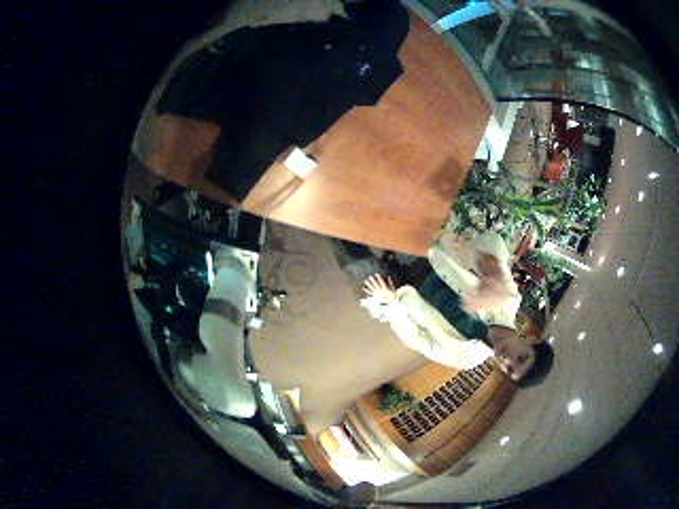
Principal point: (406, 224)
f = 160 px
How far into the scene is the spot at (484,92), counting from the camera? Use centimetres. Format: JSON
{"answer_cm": 75.3}
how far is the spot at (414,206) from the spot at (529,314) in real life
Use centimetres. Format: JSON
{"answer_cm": 778.1}
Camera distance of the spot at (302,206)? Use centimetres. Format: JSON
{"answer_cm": 27.0}
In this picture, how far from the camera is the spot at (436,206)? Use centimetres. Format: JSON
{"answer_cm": 47.8}
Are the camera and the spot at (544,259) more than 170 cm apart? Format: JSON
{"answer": true}
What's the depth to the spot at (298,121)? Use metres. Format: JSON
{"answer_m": 0.205}
